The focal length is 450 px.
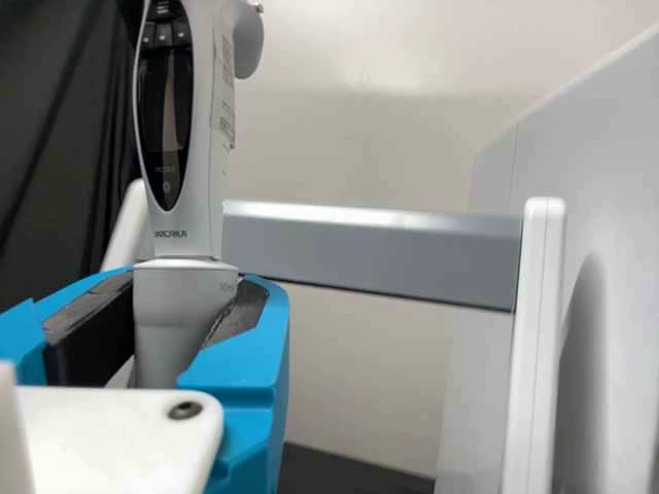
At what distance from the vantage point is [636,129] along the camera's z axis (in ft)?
0.716

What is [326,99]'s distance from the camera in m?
1.049

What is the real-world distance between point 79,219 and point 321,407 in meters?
0.708

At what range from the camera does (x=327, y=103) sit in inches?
41.26

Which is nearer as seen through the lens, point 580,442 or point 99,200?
point 580,442

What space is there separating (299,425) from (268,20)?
3.118 ft

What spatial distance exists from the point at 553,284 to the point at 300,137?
913 mm

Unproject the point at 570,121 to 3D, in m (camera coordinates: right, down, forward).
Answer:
(0.153, -0.080, 0.288)

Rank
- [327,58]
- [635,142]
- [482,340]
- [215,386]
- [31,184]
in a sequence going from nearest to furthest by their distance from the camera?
[215,386] → [635,142] → [482,340] → [31,184] → [327,58]

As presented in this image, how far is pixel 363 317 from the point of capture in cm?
95.2

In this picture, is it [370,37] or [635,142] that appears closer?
[635,142]

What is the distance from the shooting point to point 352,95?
1.027 m

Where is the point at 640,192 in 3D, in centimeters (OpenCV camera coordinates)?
(14.3, -2.5, 20.9)

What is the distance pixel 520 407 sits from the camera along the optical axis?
210 millimetres

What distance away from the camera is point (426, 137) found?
0.968 m

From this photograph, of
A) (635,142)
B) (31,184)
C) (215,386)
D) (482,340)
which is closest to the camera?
(215,386)

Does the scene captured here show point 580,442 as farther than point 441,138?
No

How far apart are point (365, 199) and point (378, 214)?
2.448 feet

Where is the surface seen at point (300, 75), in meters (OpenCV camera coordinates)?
(-0.068, -0.410, 1.070)

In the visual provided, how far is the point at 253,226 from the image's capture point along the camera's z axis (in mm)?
292

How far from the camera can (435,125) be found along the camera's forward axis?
0.963 metres

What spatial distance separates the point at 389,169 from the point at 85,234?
2.417 ft

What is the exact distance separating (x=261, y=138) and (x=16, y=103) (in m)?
0.489
